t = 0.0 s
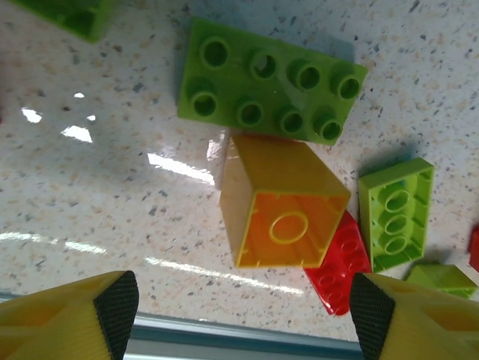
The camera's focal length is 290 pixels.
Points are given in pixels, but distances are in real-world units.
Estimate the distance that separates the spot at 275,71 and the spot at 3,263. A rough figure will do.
approx. 6 inches
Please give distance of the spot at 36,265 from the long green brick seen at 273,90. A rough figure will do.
approx. 5 inches
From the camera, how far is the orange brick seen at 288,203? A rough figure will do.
approx. 4 inches
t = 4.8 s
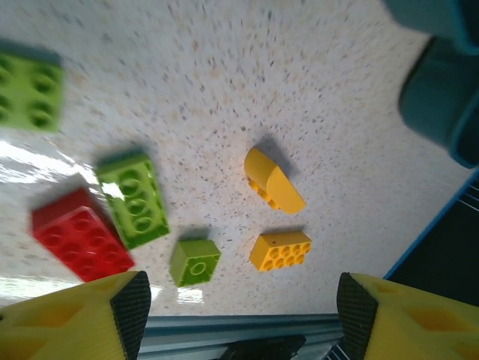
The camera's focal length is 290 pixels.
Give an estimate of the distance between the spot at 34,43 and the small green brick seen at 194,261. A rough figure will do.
approx. 7 inches
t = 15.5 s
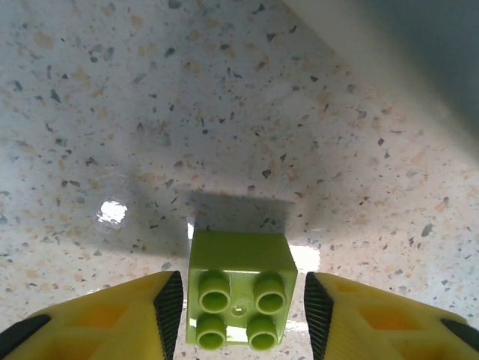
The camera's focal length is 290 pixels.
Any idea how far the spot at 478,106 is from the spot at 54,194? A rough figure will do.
approx. 5 inches
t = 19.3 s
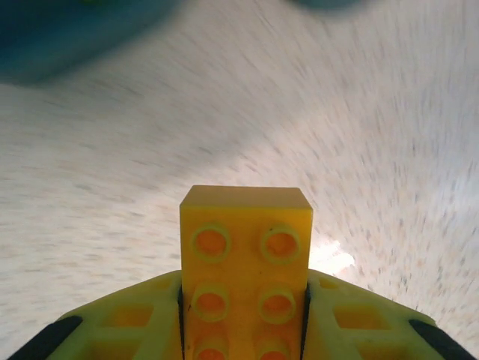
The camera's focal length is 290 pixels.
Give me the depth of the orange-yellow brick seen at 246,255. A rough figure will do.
approx. 3 inches
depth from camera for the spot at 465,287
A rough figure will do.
approx. 9 inches
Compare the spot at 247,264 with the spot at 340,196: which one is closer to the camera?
the spot at 247,264
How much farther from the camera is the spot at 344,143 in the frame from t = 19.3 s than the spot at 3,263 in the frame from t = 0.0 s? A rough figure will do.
3 inches
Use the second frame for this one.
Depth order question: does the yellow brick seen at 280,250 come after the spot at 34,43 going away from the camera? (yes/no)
yes
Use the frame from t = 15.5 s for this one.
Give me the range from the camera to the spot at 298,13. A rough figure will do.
approx. 3 inches
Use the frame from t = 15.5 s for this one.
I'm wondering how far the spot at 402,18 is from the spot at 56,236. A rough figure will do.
approx. 5 inches
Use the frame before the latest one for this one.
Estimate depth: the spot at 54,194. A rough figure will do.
approx. 4 inches
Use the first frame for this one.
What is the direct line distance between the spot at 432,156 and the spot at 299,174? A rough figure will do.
approx. 4 inches
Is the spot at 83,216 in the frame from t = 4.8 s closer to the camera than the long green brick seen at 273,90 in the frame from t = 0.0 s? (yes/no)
no
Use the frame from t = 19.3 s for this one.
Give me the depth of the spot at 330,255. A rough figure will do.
approx. 8 inches
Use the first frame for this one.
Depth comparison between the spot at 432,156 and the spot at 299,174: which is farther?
the spot at 432,156
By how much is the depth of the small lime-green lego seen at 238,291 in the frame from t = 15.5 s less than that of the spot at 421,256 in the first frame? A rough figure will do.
3 inches
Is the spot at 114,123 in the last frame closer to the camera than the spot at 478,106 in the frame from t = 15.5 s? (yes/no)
no
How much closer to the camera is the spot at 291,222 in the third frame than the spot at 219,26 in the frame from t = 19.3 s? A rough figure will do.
3 inches
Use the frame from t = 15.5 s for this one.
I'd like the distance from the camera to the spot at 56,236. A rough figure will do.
approx. 4 inches
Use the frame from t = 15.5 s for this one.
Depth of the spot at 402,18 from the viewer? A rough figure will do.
approx. 3 inches
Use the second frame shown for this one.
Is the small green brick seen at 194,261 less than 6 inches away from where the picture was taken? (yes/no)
no
